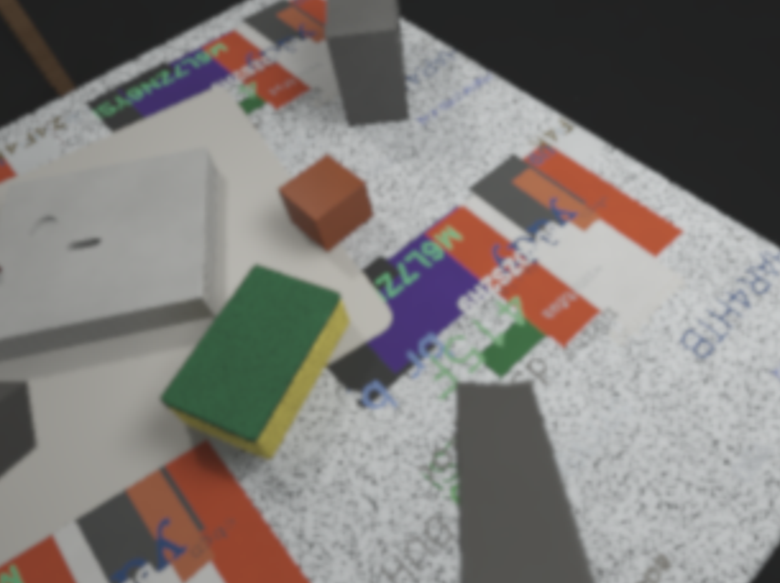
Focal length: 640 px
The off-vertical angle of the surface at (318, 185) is 90°.
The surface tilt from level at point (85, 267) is 0°.
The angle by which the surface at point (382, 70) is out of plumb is 0°.
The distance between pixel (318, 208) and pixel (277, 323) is 80 mm.
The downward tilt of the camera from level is 57°.
